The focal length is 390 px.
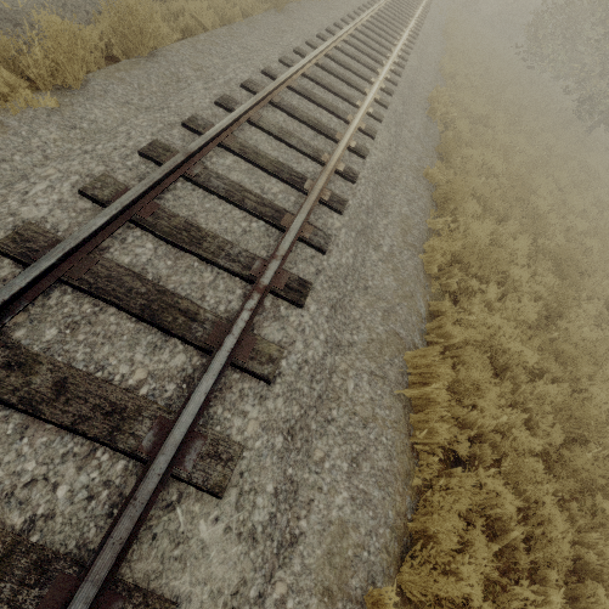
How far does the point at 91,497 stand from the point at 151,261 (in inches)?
81.0

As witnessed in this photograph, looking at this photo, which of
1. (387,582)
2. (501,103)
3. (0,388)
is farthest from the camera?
(501,103)

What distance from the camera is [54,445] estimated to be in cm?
266

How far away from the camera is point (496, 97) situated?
15.4 metres

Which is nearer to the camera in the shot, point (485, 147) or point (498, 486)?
point (498, 486)

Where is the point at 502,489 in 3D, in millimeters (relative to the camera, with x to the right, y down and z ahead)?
(2053, 1905, 3935)

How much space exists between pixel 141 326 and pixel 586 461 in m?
5.29

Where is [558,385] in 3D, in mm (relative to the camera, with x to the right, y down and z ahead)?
(3968, 1266, 5851)

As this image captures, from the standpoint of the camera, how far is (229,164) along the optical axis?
5.22m

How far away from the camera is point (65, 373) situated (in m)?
2.89

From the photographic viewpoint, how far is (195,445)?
2.91 metres

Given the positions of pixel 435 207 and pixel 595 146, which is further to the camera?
pixel 595 146

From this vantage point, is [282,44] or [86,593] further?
[282,44]

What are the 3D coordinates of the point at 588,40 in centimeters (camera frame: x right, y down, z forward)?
(1244, -1153, 1600)

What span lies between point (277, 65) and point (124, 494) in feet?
26.8

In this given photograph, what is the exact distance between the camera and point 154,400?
120 inches

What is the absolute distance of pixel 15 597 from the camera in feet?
7.06

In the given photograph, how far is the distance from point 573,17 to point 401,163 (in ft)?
60.8

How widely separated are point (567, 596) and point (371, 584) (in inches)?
104

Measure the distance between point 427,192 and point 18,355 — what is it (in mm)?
6946

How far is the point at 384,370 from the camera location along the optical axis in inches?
170

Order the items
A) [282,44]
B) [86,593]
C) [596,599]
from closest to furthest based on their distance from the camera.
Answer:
[86,593]
[596,599]
[282,44]

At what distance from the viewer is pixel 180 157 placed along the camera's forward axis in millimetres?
4552
